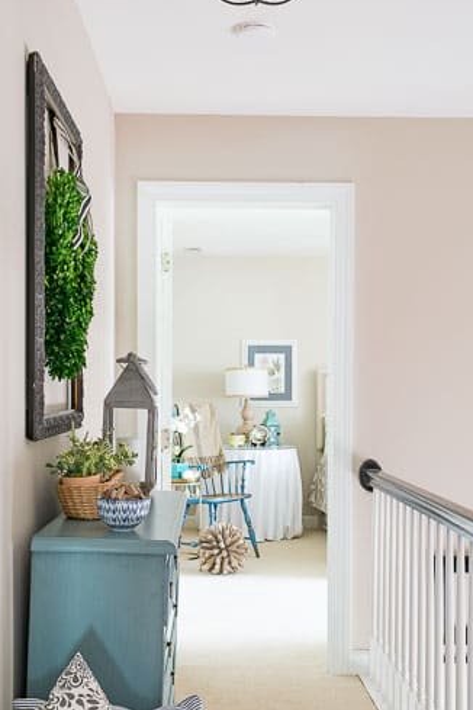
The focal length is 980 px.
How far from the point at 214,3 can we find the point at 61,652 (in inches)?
80.7

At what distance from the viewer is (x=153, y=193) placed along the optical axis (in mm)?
4375

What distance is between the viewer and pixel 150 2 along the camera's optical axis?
3162 mm

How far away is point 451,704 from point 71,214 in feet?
6.47

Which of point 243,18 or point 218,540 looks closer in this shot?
point 243,18

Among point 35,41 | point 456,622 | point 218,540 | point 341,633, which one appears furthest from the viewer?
point 218,540

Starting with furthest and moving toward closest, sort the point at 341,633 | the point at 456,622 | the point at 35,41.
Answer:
the point at 341,633
the point at 456,622
the point at 35,41

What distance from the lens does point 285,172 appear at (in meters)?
4.37

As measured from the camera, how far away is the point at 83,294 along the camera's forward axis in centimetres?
262

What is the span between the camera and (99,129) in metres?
3.79

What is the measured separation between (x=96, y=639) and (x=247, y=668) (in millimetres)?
2296

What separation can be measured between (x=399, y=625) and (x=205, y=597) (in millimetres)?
2326

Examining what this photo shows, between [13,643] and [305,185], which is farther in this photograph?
[305,185]

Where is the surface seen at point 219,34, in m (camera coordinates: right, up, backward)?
(-0.06, 1.08, -3.40)

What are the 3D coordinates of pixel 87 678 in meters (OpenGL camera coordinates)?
(-0.27, -0.58, -1.74)

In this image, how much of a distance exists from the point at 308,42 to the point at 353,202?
0.97 metres

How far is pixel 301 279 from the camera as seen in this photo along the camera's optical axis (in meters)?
8.88

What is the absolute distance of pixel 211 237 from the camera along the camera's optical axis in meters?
7.70

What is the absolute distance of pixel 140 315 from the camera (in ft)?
14.4

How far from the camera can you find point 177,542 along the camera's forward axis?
7.45 feet

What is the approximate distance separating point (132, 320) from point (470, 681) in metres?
2.35

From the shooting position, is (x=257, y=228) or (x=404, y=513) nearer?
(x=404, y=513)

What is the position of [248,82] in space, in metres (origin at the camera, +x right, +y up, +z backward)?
(0.05, 1.06, -3.90)
